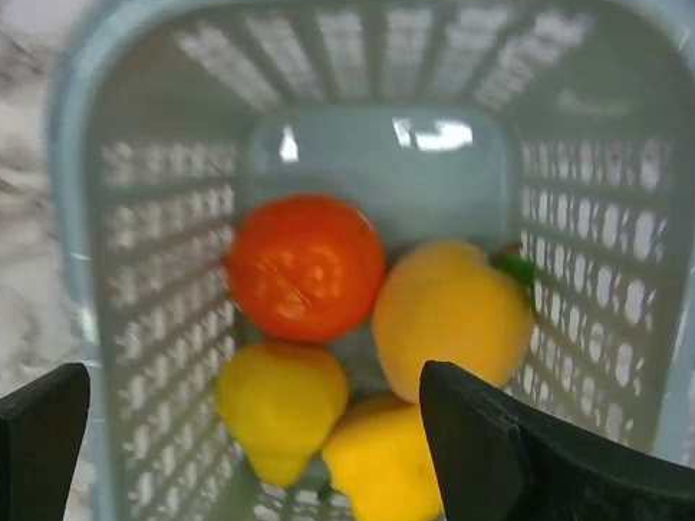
(1) How far are the pincers' tips from the red-orange fruit at pixel (306, 269)?
Solution: ~14.2 centimeters
